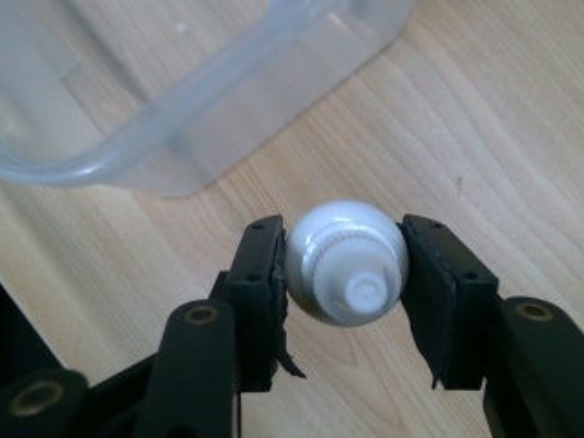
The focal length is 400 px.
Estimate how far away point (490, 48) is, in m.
0.208
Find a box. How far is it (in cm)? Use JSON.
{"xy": [123, 93], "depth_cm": 20.7}
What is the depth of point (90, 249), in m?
0.204
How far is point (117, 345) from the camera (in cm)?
20.2
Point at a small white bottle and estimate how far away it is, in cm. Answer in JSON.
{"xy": [345, 263], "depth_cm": 7.9}
